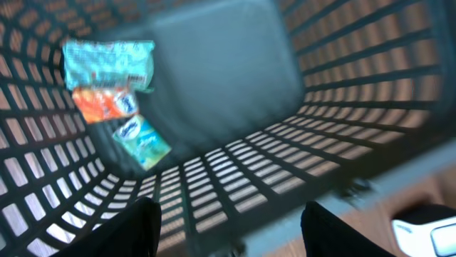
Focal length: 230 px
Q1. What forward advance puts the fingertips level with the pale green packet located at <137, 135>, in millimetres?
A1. The pale green packet located at <137, 135>: 230 mm.

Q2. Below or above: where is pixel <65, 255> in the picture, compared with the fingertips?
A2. Pixel <65, 255> appears below the fingertips in the picture.

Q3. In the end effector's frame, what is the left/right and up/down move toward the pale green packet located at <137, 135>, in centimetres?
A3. The in-plane displacement from the gripper axis to the pale green packet located at <137, 135> amounts to 13.5 cm to the left and 8.6 cm down.

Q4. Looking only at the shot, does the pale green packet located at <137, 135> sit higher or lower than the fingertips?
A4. In the shot, the pale green packet located at <137, 135> appears higher than the fingertips.

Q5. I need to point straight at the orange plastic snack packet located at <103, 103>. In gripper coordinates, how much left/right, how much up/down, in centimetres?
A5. You'd move 17.1 cm to the left and 3.5 cm down.

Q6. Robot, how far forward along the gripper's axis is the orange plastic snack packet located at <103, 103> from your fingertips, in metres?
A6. Still 0.225 m.

